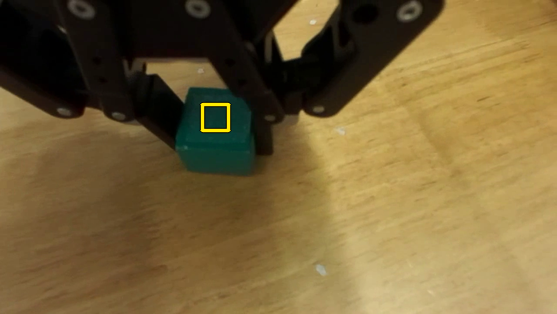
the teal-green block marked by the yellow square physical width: 3.3 centimeters.
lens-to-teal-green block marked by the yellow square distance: 14.0 centimeters.
